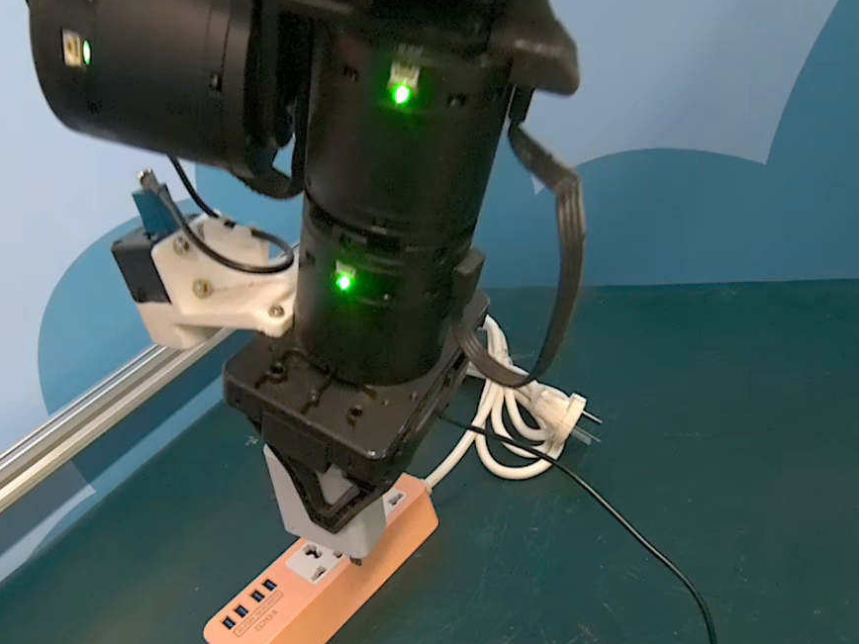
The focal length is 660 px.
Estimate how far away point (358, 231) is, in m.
0.182
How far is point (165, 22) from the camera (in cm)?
15.2
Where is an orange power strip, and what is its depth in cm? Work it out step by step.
Pixel: (294, 607)
Opposite edges: (291, 546), (355, 610)
Apparent size = √((355 − 291)² + (610 − 546)²) = 91 px
Physical size ≈ 5.2 cm
Depth = focal length × physical size ÷ apparent size = 660 × 5.2 ÷ 91 = 37.7 cm
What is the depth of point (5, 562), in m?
0.555
